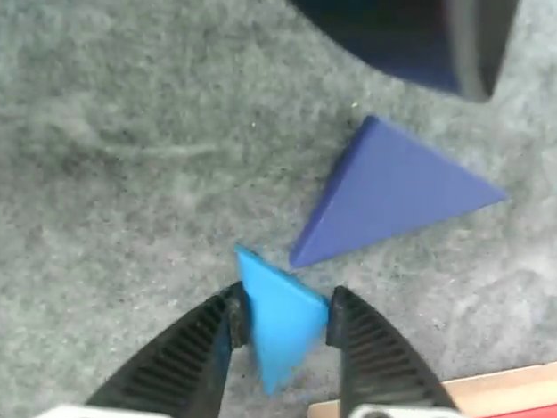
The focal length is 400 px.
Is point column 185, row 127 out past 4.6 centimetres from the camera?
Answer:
yes
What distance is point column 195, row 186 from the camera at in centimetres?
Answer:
The depth is 11.9 centimetres.
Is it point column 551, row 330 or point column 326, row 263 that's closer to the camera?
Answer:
Going with point column 326, row 263.
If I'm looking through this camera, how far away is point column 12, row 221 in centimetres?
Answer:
It's 11.4 centimetres away.
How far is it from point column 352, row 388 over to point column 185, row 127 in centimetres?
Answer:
They're about 7.8 centimetres apart.
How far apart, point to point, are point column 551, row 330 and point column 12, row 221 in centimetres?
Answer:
It's about 18.5 centimetres.
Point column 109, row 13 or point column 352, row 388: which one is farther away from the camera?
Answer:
Point column 109, row 13 is more distant.
